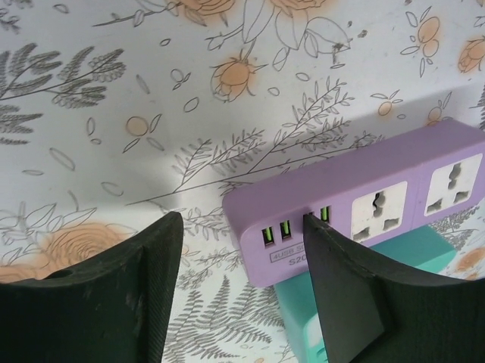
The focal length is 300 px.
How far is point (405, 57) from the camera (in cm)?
15.3
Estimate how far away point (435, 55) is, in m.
0.16
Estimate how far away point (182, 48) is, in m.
0.12
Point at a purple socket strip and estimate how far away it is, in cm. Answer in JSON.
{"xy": [383, 189], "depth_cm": 15.3}
